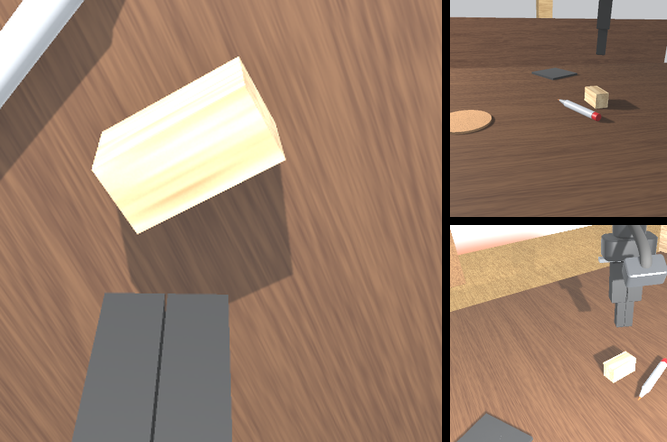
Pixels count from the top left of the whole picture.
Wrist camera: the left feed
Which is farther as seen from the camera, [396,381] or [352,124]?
[396,381]

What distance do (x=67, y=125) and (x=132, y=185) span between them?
1.68 inches

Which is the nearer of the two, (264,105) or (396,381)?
(264,105)

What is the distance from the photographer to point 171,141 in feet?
0.75

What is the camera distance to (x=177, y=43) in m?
0.24

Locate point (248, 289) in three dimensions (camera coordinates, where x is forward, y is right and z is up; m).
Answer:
(0.299, 0.012, -0.029)

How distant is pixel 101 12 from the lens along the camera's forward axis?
9.40 inches

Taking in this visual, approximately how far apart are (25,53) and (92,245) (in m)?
0.09

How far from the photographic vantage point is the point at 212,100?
8.90 inches

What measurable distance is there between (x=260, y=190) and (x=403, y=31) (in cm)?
7.8

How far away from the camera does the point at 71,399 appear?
328 millimetres

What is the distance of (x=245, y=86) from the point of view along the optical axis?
221mm

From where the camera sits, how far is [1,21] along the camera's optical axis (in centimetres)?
23.9

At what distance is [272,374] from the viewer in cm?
32.4

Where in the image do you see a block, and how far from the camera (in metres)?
[188, 146], 0.230 metres

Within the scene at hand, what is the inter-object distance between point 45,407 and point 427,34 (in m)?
0.23

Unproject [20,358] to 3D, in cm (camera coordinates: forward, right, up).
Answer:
(31.4, -9.2, -6.2)
